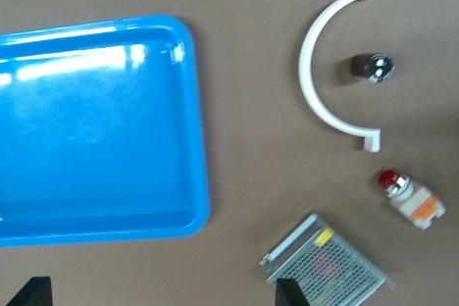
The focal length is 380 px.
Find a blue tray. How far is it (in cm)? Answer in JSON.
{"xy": [65, 127], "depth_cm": 48.0}
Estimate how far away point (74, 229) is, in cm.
49.2
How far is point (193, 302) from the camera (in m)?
0.532
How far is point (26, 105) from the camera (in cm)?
47.7
